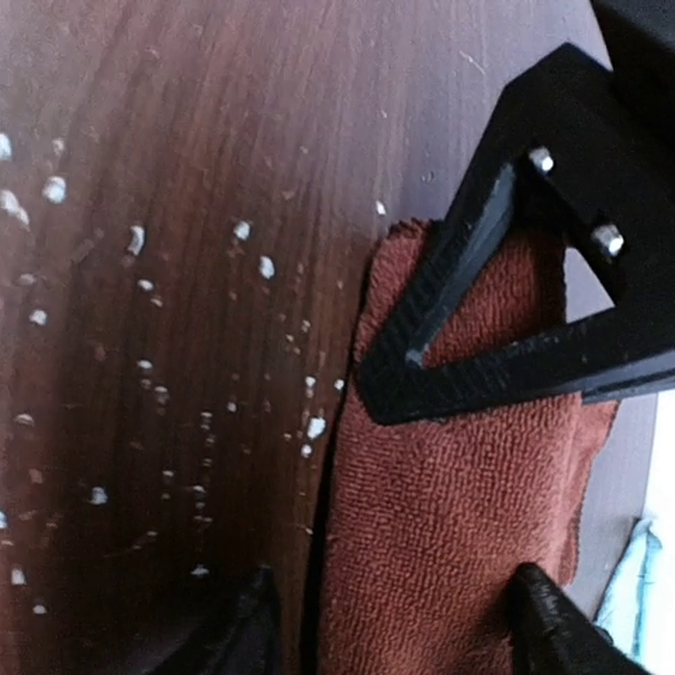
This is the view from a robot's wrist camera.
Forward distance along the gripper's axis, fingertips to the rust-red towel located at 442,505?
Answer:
about 1.3 cm
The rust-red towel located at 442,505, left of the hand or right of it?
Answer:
right
